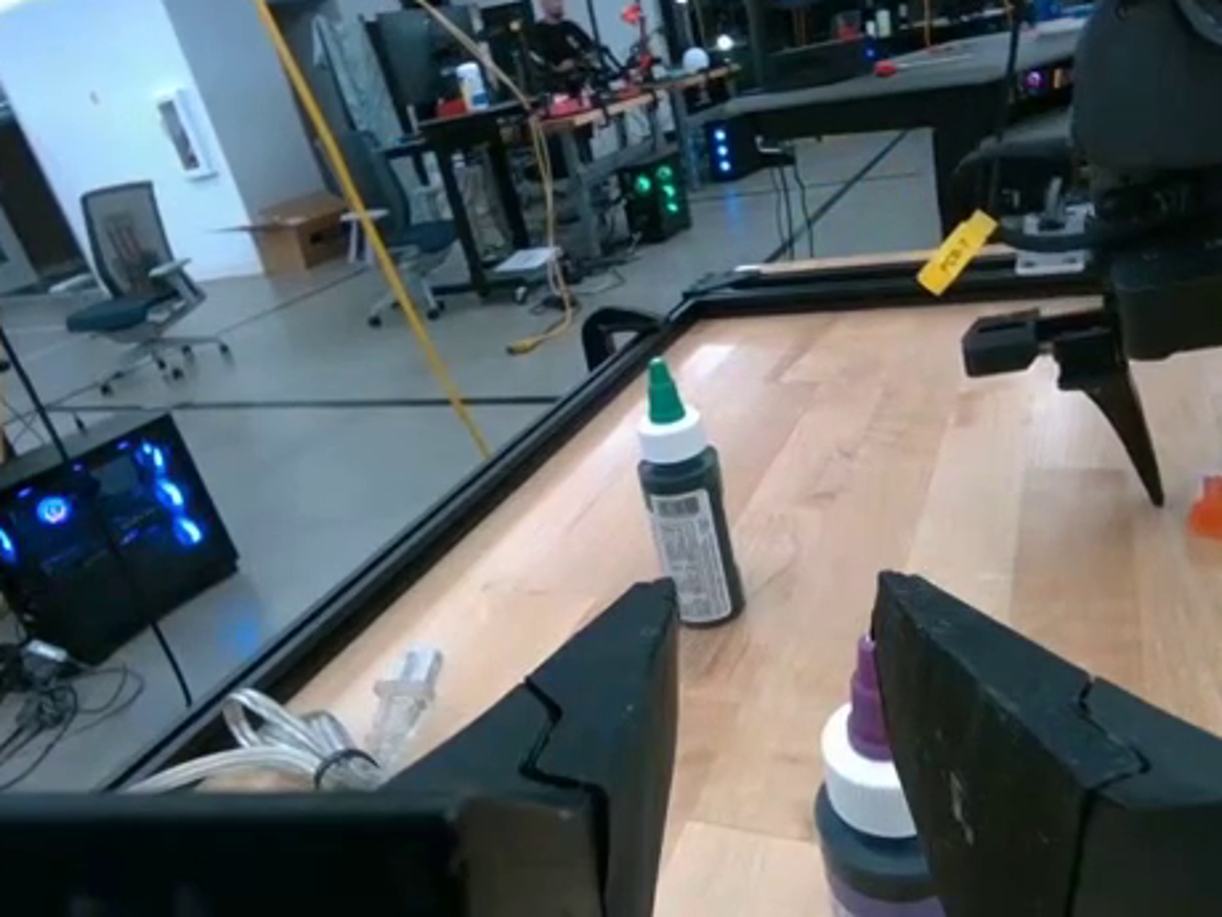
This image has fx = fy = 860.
I'm wondering whether the green-capped dark bottle near (684, 506) is less wide than 1.5 cm.
[a] Yes
[b] No
b
Length of the green-capped dark bottle near (684, 506) (longest side)?
[a] 12 cm
[b] 26 cm
[c] 3 cm
[d] 6 cm
a
How far apart, point to point, are the green-capped dark bottle near (684, 506) and the purple-capped bottle near (870, 788)?
[a] 17 cm
[b] 8 cm
a
Compare the depth of the green-capped dark bottle near (684, 506) and the purple-capped bottle near (870, 788). Which is farther?
[a] the purple-capped bottle
[b] the green-capped dark bottle
b
